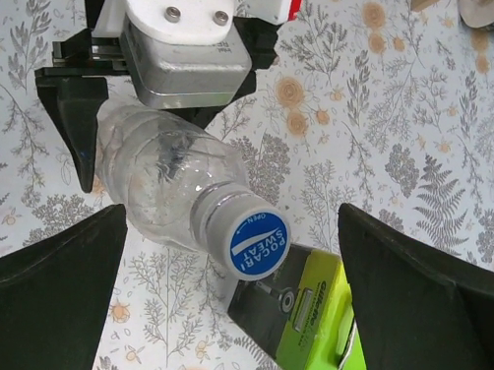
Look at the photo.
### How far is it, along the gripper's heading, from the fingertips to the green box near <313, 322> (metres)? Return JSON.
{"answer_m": 0.015}

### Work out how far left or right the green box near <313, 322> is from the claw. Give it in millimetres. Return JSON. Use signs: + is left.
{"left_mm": -61}

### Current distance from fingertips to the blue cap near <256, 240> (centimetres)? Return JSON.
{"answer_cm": 1.5}

